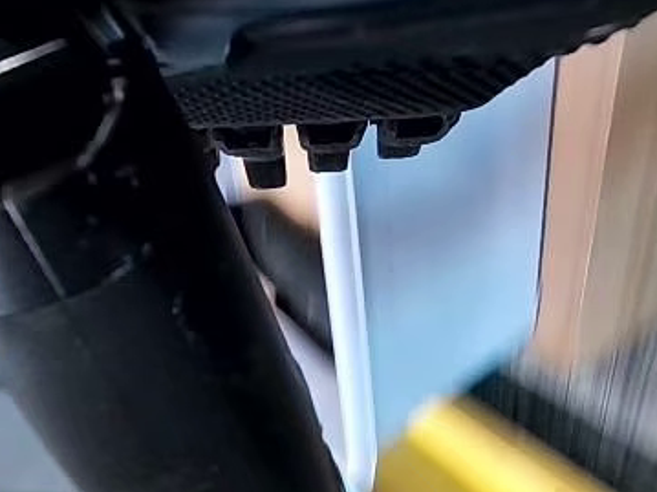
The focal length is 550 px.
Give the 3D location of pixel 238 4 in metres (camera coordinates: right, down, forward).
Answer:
(-0.009, -0.023, 0.056)

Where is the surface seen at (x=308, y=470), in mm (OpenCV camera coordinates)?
(-3, 32, 76)

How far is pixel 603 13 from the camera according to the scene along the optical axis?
0.058m

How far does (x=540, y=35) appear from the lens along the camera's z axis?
6.1 centimetres

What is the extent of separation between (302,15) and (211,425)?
0.045m

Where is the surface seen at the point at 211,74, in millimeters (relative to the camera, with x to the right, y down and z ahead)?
(-14, -20, 68)

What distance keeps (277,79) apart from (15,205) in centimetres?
3.8

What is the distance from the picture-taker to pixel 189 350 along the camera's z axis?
60 millimetres

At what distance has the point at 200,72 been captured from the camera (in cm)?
6.6

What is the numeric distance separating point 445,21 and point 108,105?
3.3 cm

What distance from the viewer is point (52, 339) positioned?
5.4 cm

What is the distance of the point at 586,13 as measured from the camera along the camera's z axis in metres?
0.058

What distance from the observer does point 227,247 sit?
65 mm

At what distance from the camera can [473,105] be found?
8.5 centimetres

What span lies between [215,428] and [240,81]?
0.044 m

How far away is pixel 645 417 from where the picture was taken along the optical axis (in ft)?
2.868

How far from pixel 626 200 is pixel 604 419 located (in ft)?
1.481

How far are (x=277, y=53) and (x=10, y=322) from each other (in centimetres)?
3.9
